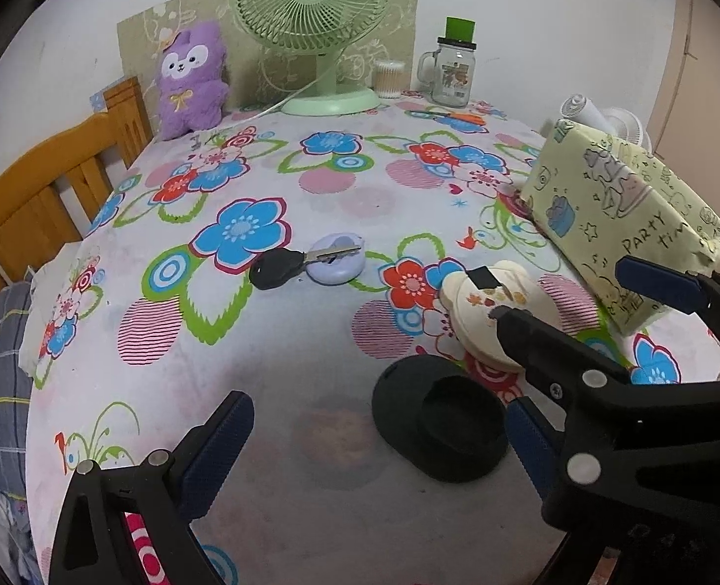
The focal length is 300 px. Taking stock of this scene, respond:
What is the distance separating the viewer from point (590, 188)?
0.16m

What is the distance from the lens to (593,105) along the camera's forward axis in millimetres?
488

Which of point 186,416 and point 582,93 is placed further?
point 582,93

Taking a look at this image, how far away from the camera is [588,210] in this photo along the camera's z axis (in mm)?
170

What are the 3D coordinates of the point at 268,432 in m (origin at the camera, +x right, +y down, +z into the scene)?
(-0.045, 0.066, 0.130)

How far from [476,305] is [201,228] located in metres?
0.22

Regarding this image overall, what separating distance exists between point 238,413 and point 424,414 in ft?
0.26

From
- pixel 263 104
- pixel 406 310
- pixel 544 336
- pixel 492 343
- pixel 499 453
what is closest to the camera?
pixel 544 336

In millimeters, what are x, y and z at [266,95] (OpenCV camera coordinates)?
(-193, -397, 497)

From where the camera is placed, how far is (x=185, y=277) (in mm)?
196

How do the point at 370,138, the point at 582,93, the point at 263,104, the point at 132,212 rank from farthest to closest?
the point at 582,93 → the point at 263,104 → the point at 370,138 → the point at 132,212

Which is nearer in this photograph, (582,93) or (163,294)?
(163,294)

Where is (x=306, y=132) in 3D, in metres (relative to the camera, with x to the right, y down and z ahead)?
(-0.074, -0.216, 0.365)

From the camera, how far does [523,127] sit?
44.8 cm

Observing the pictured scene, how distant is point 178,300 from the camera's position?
18.2 cm

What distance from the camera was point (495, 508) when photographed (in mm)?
103

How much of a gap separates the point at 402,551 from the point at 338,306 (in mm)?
136

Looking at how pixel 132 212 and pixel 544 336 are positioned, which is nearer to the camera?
pixel 544 336

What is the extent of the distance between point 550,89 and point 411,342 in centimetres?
89.4

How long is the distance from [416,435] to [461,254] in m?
0.13

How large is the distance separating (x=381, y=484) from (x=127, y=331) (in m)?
0.19

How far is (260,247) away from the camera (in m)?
0.21

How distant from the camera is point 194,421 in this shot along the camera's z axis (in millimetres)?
131
